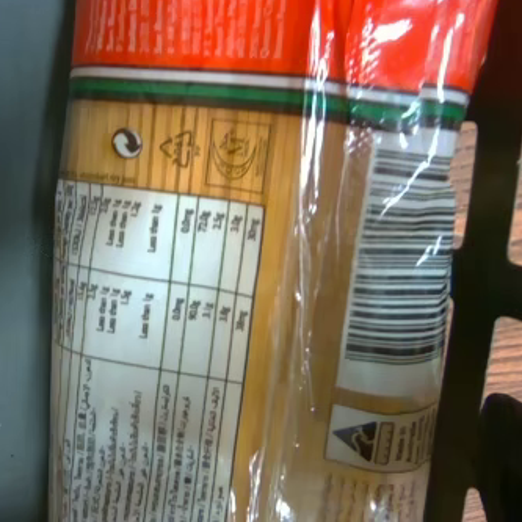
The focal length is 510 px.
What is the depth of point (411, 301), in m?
0.083
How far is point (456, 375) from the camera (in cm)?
9.8
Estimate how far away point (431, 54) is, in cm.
7.7
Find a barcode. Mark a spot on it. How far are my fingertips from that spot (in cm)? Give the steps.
Where the fingertips would meet: pixel (195, 421), depth: about 9.5 cm
Barcode: pixel (398, 289), depth: about 8.2 cm
Ahead = object depth - fingertip depth = 8.2 - 9.5 = -1.3 cm
Right of the fingertips: about 3.3 cm
Down from the fingertips: about -2.6 cm
Total distance = sqrt(ahead^2 + right^2 + down^2) = sqrt((-1.3)^2 + 3.3^2 + (-2.6)^2) = 4.4 cm
